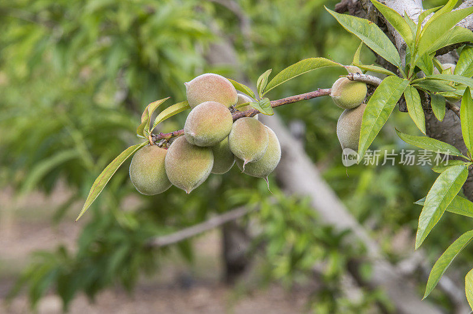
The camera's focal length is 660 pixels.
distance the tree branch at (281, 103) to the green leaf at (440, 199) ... 12.5 cm
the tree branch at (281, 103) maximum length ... 16.9 cm
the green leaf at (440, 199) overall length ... 6.3 cm
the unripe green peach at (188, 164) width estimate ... 3.5 cm
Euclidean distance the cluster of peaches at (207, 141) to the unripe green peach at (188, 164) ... 2.4 cm
